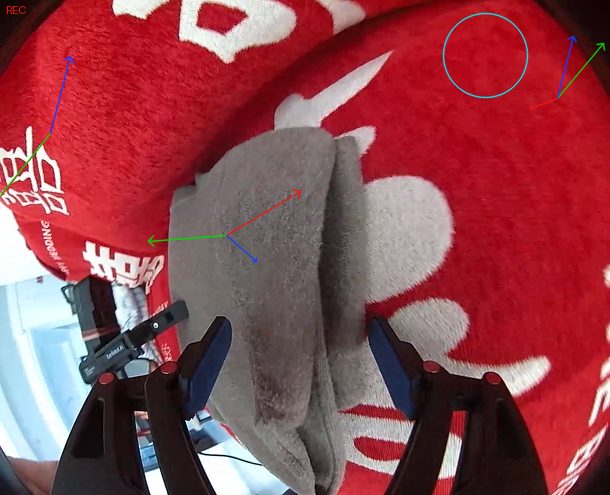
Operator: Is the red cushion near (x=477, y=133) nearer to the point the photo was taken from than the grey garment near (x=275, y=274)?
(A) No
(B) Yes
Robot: B
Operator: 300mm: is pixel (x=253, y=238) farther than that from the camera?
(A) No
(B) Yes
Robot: A
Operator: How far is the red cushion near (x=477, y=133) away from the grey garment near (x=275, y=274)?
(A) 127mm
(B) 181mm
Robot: A
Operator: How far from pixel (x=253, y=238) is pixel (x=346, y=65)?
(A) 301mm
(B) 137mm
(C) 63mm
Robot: B
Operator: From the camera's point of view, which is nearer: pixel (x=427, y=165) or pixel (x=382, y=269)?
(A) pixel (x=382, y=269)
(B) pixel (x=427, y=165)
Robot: B
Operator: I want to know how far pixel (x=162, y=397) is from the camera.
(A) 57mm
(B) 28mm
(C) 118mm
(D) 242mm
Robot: A
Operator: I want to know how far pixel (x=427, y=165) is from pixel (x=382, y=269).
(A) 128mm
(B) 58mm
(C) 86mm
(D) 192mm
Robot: B
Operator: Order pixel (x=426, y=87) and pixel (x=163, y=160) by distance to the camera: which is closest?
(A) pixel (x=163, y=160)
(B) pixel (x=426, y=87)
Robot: B
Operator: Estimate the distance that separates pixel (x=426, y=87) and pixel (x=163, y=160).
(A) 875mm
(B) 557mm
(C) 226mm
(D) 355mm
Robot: C
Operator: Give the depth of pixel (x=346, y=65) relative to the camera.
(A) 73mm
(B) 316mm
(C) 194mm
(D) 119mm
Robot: D
